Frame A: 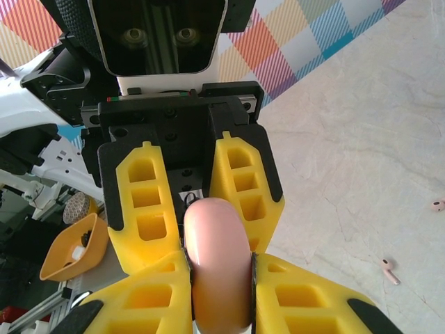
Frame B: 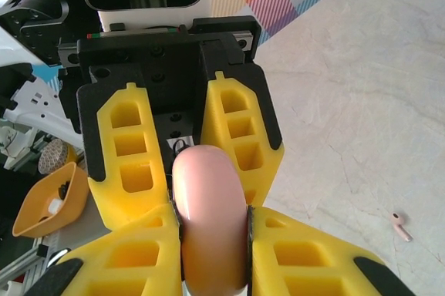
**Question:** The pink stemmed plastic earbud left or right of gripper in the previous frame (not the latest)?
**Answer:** Right.

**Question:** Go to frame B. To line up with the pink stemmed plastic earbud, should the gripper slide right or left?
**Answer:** Right.

